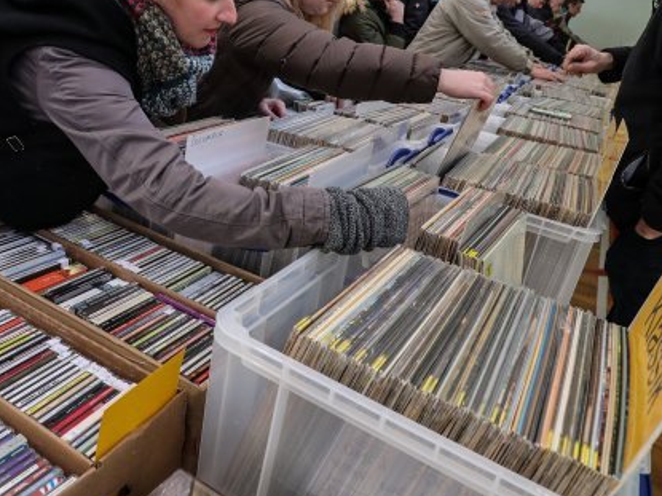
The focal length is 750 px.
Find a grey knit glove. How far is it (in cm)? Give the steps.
Location: (366, 219)
Opposite edges: (329, 227), (407, 209)
Span in the image = √((407 − 329)² + (227 − 209)²) = 80 px
Actual span ≈ 11.1 cm
Distance from the camera = focal length × actual span / span in the image = 750 × 11.1 / 80 = 104.1 cm
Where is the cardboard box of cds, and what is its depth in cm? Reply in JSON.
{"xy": [106, 334], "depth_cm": 97.7}
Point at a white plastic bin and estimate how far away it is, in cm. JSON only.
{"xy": [388, 469], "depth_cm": 73.0}
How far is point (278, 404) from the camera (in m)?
0.77
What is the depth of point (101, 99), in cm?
104.5
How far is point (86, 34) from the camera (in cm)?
106.8
